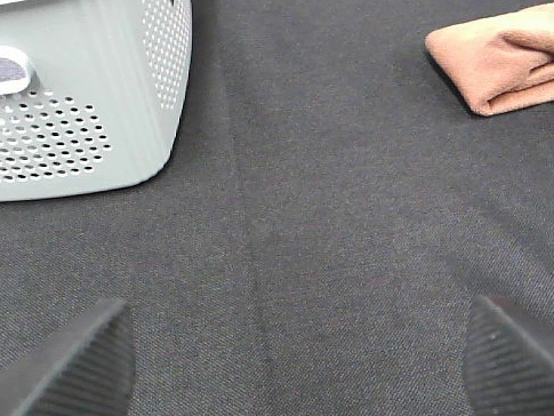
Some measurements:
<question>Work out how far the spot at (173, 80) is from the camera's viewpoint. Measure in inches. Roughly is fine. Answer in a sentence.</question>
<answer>The z-distance from the camera to the spot at (173, 80) is 19 inches.</answer>
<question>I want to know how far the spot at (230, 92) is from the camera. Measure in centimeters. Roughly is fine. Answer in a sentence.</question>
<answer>The spot at (230, 92) lies at roughly 55 centimeters from the camera.</answer>
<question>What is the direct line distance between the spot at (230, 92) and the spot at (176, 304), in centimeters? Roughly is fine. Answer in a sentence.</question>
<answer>The spot at (176, 304) lies at a distance from the spot at (230, 92) of about 23 centimeters.</answer>
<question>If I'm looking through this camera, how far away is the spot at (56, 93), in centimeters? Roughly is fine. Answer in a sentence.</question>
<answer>From the lens, the spot at (56, 93) is about 38 centimeters away.</answer>
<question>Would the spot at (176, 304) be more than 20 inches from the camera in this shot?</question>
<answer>no</answer>
